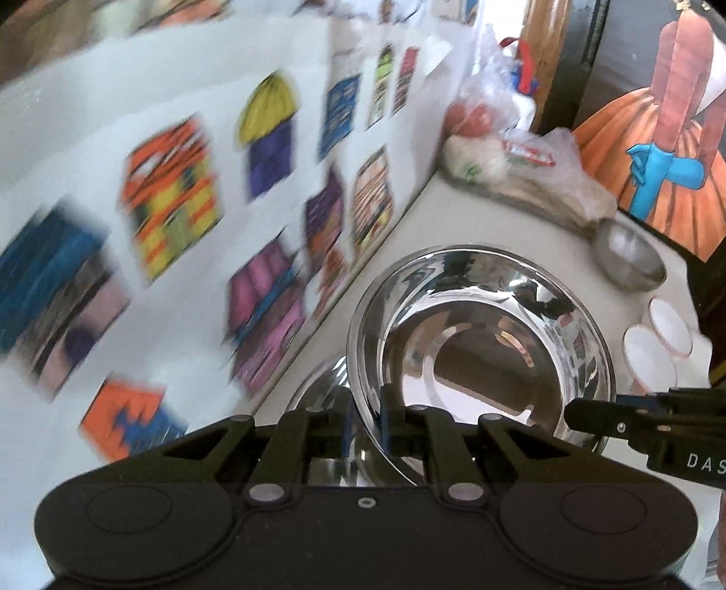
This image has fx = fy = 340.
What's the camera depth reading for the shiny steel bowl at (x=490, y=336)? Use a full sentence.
The z-distance from the camera to the shiny steel bowl at (x=490, y=336) is 20.3 centimeters.
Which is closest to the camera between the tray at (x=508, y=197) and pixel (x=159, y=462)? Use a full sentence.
In the depth comparison of the tray at (x=508, y=197) and pixel (x=159, y=462), the closer one is pixel (x=159, y=462).
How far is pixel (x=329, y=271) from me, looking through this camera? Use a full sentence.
The range from the camera to pixel (x=329, y=271) is 25.4 centimeters.
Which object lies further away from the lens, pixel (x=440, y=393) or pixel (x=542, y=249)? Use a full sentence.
Of pixel (x=440, y=393) and pixel (x=542, y=249), the one farther from the camera is pixel (x=542, y=249).
